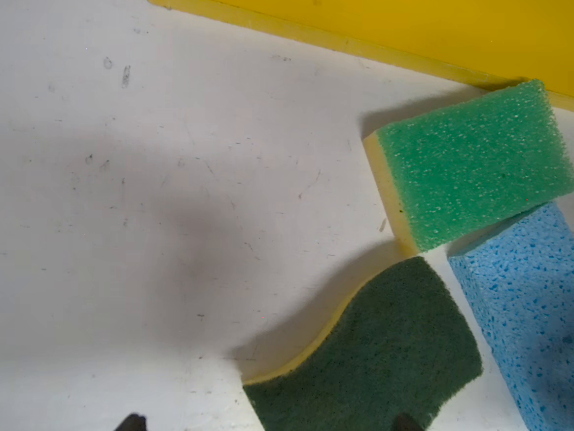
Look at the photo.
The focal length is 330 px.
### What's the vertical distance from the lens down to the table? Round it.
17 cm

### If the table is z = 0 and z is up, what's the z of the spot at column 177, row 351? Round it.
0 cm

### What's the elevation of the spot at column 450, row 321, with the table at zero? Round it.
2 cm

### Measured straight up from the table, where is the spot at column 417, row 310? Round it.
2 cm

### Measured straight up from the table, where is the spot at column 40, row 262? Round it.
0 cm

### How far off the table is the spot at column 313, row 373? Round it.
2 cm

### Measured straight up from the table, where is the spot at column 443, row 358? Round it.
2 cm

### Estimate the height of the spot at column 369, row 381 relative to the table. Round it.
2 cm

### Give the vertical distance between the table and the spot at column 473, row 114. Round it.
2 cm

